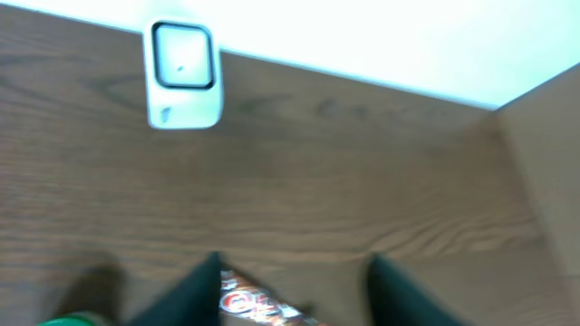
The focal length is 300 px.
From where the picture was taken, the point at (151, 284) is about thirty-three centimetres away.
From where the picture was taken, the point at (484, 244) is about fifty-nine centimetres away.
From where the picture was taken, the point at (459, 33) is about forty-nine centimetres away.
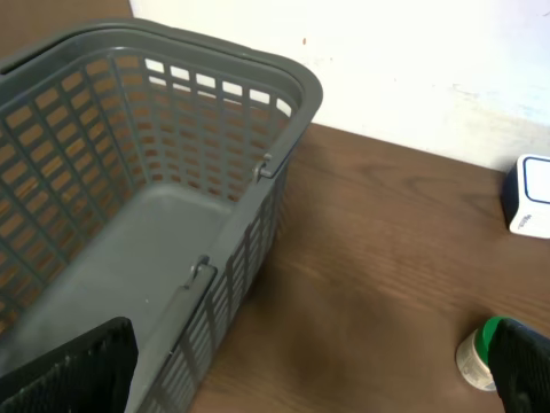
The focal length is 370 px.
From where the picture was taken, the point at (331, 56) is about sixty-six centimetres away.
From where the picture was taken, the point at (440, 255) is about fifty-seven centimetres away.
From where the picture was taken, the point at (400, 187) is about sixty-six centimetres away.
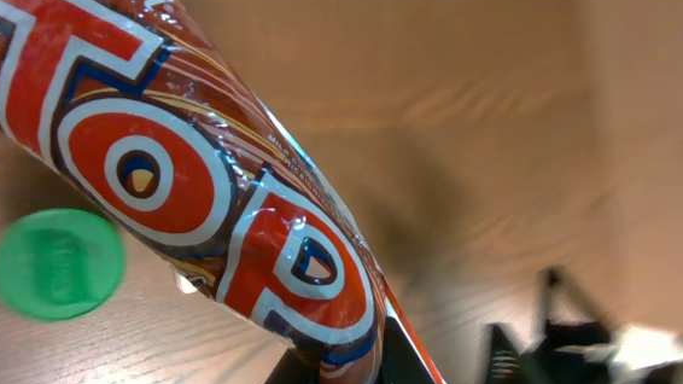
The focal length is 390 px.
From where the picture was taken, the point at (241, 168) is about seven centimetres away.
From where the picture was taken, the point at (33, 364) is about twenty-eight centimetres away.
From where the picture was taken, the point at (654, 100) is about sixty-nine centimetres away.
